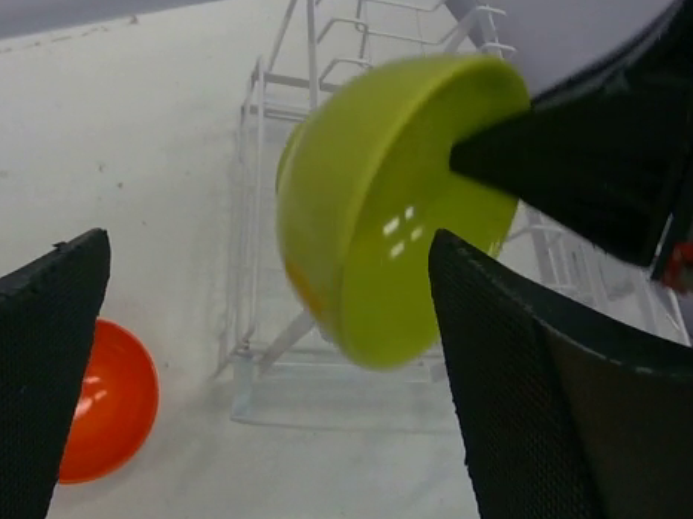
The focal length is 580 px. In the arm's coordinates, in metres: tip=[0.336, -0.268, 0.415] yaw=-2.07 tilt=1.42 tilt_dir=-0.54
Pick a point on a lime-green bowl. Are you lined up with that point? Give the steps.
Lime-green bowl: pixel (336, 234)
Where the gripper would land if lowered straight down: (156, 461)
Gap right in the image: about 0.023 m
Gap up in the image: about 0.017 m
Image right, in the arm's axes = (cos(yaw), sin(yaw)) = (cos(-2.07), sin(-2.07)) = (-0.479, -0.878)
Image up, in the arm's axes = (-sin(yaw), cos(yaw)) = (0.878, -0.479)
Move = gap right * image right + gap up * image up = 0.023 * (-0.479, -0.878) + 0.017 * (0.878, -0.479) = (0.004, -0.028) m
Target = tip + move = (0.336, -0.268) + (0.004, -0.028) = (0.340, -0.296) m
Length of the move = sqrt(0.004^2 + (-0.028)^2) = 0.028 m
Lined up (within 0.02 m)? 0.028 >= 0.02, so no
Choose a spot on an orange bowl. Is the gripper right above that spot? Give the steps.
Orange bowl: pixel (115, 415)
Where the gripper would land if lowered straight down: (156, 461)
Gap right in the image: about -0.037 m
Gap up in the image: about 0.029 m
Image right, in the arm's axes = (cos(yaw), sin(yaw)) = (cos(-2.07), sin(-2.07)) = (-0.479, -0.878)
Image up, in the arm's axes = (-sin(yaw), cos(yaw)) = (0.878, -0.479)
Move = gap right * image right + gap up * image up = -0.037 * (-0.479, -0.878) + 0.029 * (0.878, -0.479) = (0.043, 0.019) m
Target = tip + move = (0.336, -0.268) + (0.043, 0.019) = (0.379, -0.249) m
Length of the move = sqrt(0.043^2 + 0.019^2) = 0.047 m
Lined up (within 0.02 m)? 0.047 >= 0.02, so no
